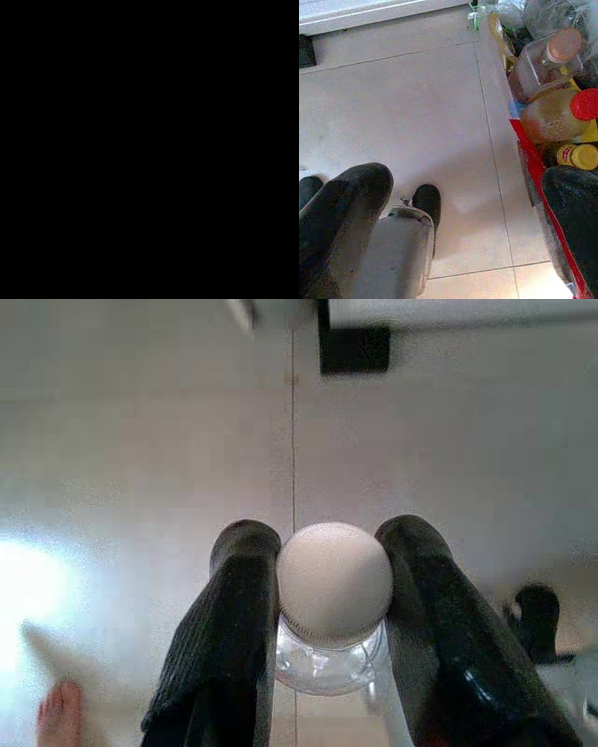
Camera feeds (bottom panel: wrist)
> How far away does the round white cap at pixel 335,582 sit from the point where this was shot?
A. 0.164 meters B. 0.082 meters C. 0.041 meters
B
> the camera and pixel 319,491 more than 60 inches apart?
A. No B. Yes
A
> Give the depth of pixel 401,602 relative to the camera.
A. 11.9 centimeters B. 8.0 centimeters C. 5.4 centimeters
B
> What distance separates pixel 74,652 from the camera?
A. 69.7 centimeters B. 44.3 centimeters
A
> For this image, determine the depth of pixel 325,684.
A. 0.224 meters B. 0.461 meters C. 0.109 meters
C
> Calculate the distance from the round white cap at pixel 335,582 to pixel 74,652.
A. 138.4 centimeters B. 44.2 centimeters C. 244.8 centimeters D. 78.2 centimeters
D
